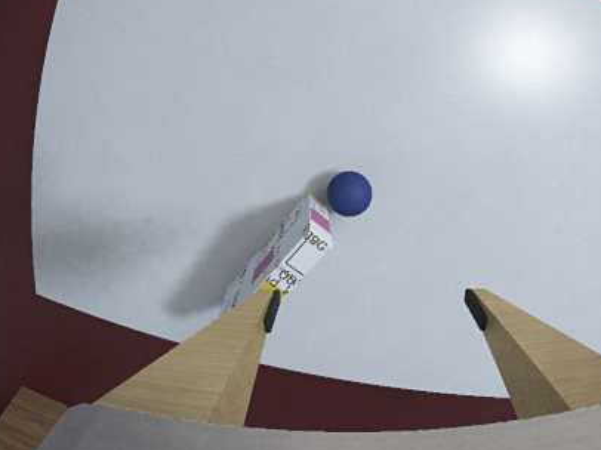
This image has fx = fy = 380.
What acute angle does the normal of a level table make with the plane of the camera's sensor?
69°.
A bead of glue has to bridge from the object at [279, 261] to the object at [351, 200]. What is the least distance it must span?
0.5 centimeters.
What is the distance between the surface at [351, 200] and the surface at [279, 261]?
8.0 centimeters.
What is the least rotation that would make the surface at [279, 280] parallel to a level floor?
1°.
